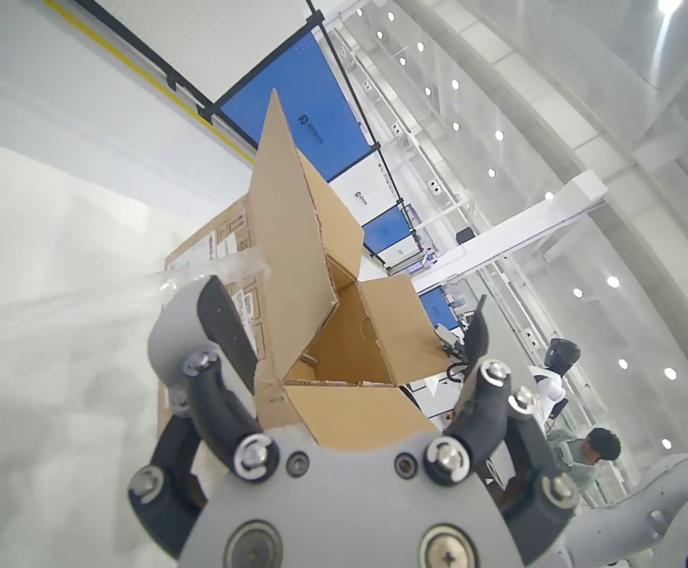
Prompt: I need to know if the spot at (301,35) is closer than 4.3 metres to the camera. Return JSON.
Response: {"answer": true}

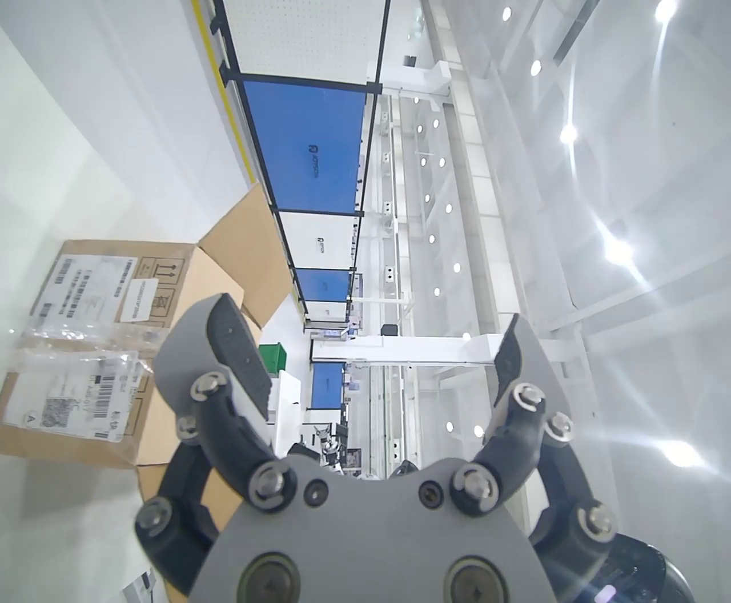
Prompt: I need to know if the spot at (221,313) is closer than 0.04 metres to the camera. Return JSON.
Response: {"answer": false}

